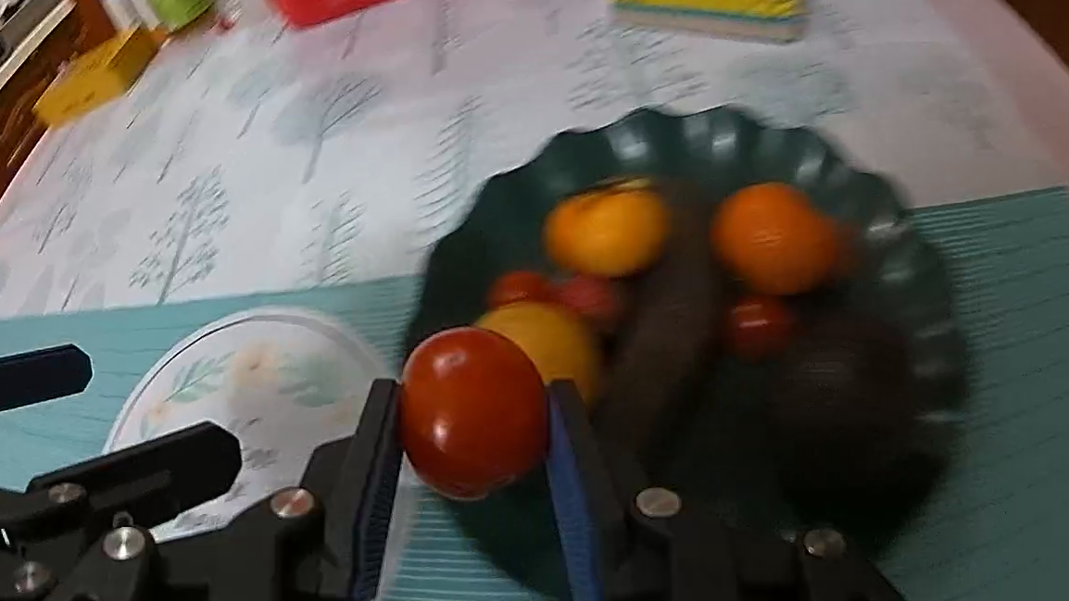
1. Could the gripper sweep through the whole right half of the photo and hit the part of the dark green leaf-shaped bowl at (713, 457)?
yes
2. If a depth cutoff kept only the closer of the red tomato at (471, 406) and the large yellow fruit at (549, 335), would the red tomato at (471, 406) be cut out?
no
